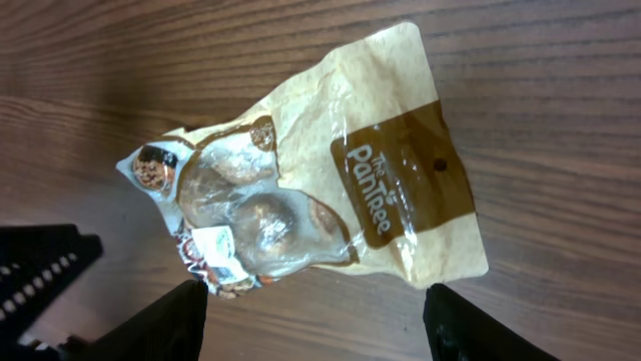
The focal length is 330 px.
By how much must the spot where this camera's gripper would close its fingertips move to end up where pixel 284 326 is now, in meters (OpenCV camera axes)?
(-0.029, 0.098, 0.196)

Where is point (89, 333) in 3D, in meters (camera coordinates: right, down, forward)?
(-0.332, 0.225, 0.468)

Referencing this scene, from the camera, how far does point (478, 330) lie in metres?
0.066

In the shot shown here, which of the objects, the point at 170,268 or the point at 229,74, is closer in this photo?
the point at 229,74

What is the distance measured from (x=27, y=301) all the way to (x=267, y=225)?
0.148 m

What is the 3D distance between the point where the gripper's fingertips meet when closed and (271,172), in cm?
10.7

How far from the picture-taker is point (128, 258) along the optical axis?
1.159 ft

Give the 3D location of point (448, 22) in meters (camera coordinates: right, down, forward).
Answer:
(0.065, -0.078, 0.161)

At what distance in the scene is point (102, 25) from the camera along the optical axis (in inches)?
9.86

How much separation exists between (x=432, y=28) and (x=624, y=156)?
11.0 centimetres

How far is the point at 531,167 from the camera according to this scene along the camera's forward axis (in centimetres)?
16.9

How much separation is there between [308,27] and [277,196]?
0.100 metres

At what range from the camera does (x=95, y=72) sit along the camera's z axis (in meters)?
0.272

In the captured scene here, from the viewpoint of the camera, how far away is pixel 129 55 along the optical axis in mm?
250

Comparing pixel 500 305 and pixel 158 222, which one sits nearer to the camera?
pixel 500 305

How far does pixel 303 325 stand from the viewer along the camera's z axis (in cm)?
28.0

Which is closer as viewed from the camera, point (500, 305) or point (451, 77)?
point (451, 77)

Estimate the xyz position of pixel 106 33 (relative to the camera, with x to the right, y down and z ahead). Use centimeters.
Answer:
(-16.5, -11.4, 25.2)

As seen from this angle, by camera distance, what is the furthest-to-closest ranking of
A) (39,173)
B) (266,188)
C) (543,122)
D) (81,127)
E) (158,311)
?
(39,173), (81,127), (266,188), (543,122), (158,311)

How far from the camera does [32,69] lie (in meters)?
0.304

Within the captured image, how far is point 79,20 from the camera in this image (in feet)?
0.847

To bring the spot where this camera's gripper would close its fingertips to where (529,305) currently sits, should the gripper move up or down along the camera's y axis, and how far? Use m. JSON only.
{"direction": "down", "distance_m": 0.042}

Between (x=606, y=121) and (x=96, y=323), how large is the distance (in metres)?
0.578

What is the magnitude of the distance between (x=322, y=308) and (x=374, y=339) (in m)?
0.047

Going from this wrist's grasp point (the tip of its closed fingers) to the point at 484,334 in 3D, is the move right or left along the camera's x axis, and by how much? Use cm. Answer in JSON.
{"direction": "right", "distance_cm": 3.3}

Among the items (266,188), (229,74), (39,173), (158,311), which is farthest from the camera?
(39,173)

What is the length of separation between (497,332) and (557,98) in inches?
5.45
